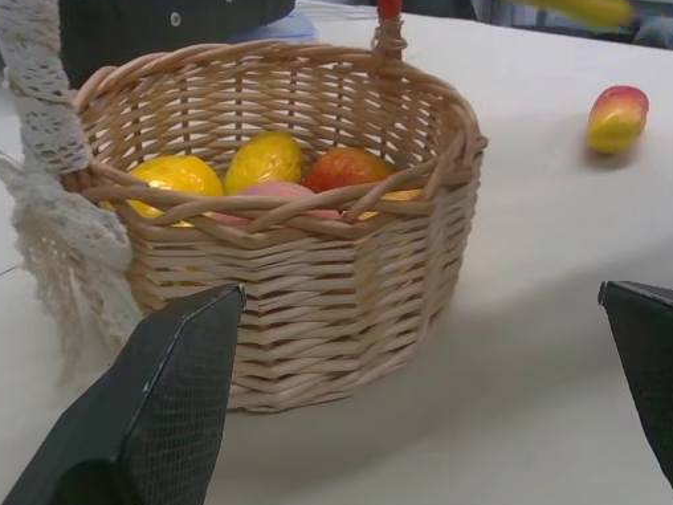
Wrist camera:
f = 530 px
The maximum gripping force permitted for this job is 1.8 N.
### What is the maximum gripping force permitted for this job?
1.8 N

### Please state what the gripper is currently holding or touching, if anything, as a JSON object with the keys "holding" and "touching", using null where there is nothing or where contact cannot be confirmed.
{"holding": null, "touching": null}

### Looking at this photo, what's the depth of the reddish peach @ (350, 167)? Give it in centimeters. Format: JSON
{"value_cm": 31.7}

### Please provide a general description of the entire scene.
A woven basket containing several fruit-like items stands on a table, with lace-like fabric tied at its left side. Another fruit-like item lies on the table to the right of the basket. Two dark gripper fingers extend into the view from the lower left and the right edge.

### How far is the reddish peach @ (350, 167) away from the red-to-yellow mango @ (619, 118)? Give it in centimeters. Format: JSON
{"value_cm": 25.0}

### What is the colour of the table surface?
The table surface is white.

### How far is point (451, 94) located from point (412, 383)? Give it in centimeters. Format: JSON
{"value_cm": 14.2}

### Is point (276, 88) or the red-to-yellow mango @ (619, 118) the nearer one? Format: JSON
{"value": "point (276, 88)"}

